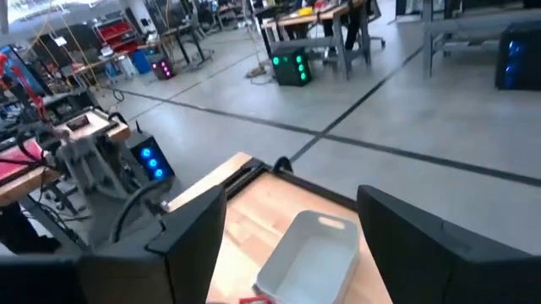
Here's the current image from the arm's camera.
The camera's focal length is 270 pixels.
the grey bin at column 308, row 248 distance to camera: 60.8 centimeters
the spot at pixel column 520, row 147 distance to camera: 180.0 centimeters
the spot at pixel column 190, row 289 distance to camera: 7.2 centimeters
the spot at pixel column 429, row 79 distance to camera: 291.1 centimeters
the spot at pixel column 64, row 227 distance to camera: 178.1 centimeters
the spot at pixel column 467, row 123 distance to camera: 214.3 centimeters
